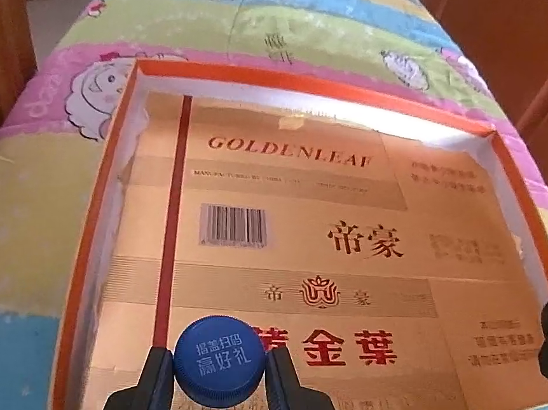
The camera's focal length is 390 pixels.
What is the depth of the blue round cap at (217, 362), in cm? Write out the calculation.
Real size ≈ 3.0 cm
Edge pixels: (207, 406), (229, 316)
Size in the image = sqrt((229 - 207)^2 + (406 - 316)^2) = 93 px
Distance = focal length * real size / size in the image = 390 * 3.0 / 93 = 12.6 cm
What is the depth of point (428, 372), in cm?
17.5
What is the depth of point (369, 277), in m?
0.206
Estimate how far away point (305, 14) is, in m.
0.383
